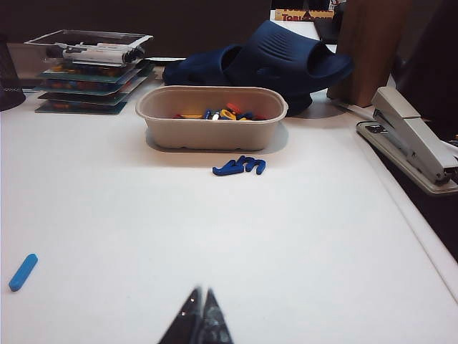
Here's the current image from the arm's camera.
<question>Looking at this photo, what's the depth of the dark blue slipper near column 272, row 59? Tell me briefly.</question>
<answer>Somewhere near 46.5 centimetres.</answer>
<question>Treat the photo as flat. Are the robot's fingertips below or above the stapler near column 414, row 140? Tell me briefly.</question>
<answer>The robot's fingertips appear below the stapler near column 414, row 140 in the photo.</answer>
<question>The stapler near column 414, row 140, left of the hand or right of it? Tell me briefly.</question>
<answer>Right, as far as I can tell.</answer>
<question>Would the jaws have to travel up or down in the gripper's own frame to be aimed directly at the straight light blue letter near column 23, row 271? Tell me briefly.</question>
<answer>You'd move down.</answer>
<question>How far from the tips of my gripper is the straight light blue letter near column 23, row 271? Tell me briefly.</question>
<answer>22.2 centimetres.</answer>
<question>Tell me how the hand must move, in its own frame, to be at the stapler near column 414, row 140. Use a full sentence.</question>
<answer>Shift 20.5 centimetres to the right, 8.0 centimetres down and 27.0 centimetres forward.</answer>
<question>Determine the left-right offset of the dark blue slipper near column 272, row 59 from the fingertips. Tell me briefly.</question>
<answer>It's 5.6 centimetres to the right.</answer>
